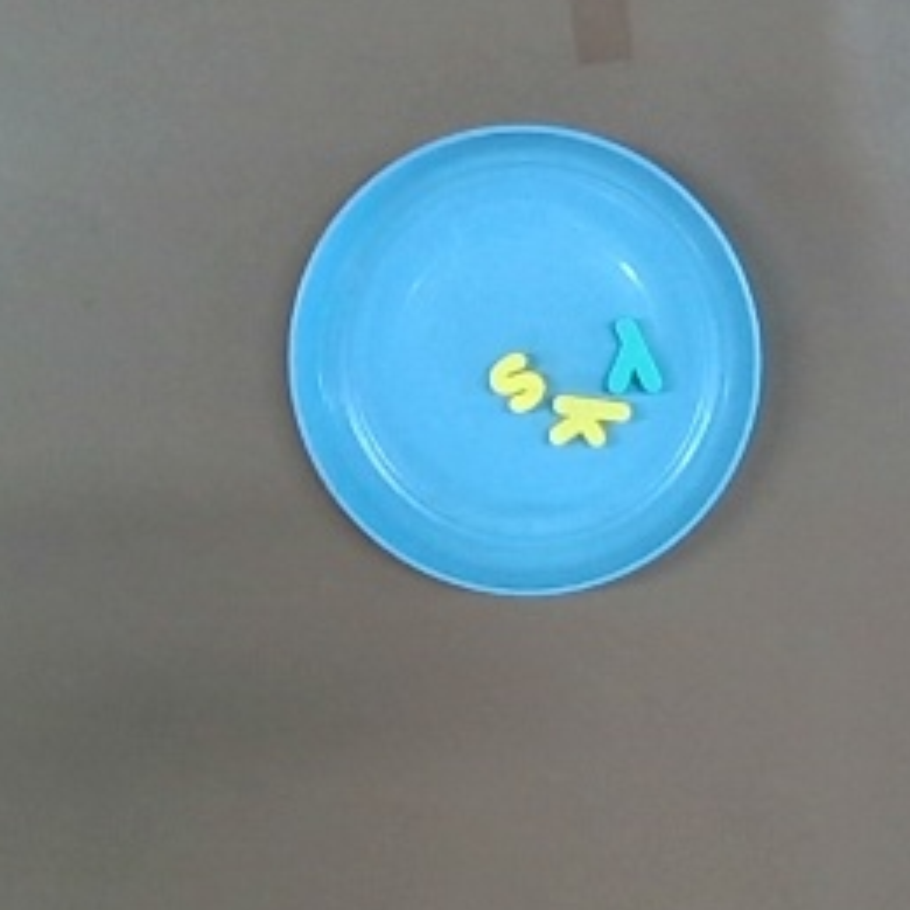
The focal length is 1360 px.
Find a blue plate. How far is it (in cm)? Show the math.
Position in the image: (414, 477)
Edges: (288, 362), (761, 362)
Size in pixels = 761 - 288 = 473 px
Actual size ≈ 19.8 cm
Depth = focal length * actual size / size in pixels = 1360 * 19.8 / 473 = 56.9 cm
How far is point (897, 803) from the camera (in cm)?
61.9
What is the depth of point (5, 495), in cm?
60.4
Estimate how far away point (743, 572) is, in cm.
60.5
